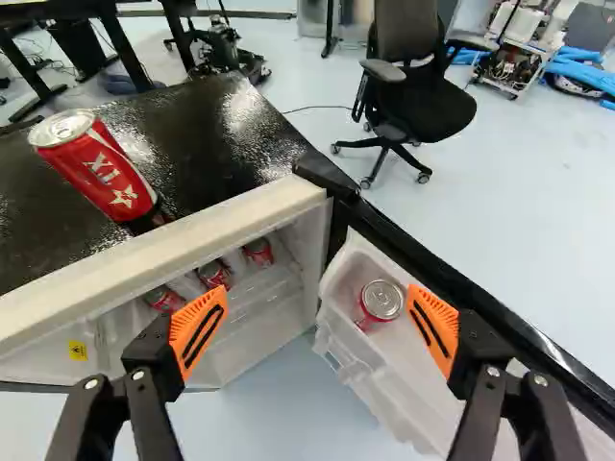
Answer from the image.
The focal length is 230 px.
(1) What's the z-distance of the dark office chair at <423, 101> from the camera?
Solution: 111 centimetres
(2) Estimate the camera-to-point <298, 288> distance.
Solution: 75 centimetres
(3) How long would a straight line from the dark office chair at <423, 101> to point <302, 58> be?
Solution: 201 centimetres
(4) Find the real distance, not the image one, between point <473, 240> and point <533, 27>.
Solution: 195 centimetres
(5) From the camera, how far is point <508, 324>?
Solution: 21 centimetres
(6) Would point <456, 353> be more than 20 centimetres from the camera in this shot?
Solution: no
